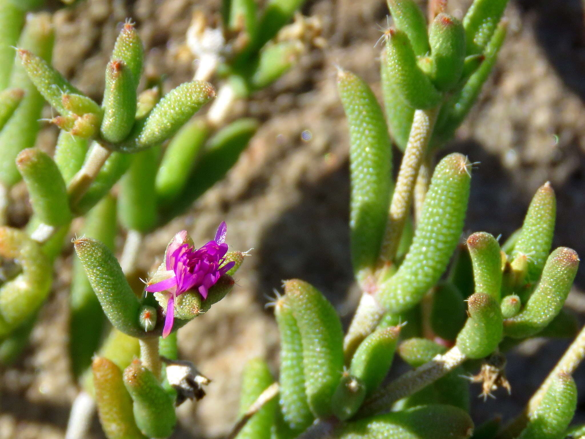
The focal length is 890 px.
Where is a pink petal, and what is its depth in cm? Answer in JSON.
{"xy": [169, 317], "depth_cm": 6.7}
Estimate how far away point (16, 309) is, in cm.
8.7
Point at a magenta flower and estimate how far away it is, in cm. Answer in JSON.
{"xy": [192, 269], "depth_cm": 6.6}
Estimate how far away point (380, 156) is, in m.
0.086
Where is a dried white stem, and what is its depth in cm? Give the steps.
Position in the image: (407, 180)
Opposite edges: (385, 261), (427, 110)
Apparent size = sqrt((427 - 385)^2 + (261 - 110)^2) = 157 px
Actual size: about 1.5 cm
Distance = focal length * actual size / apparent size = 890 * 1.5 / 157 = 8.5 cm
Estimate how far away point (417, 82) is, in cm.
7.7
